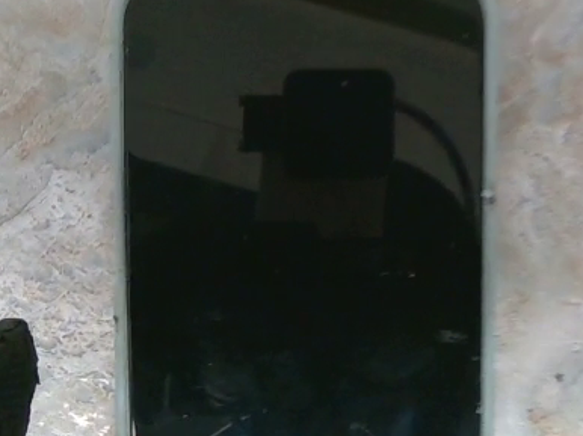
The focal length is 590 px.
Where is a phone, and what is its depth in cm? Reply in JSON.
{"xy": [302, 308], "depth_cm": 12.4}
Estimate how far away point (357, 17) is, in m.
0.121
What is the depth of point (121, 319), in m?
0.126
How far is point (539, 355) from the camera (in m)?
0.125
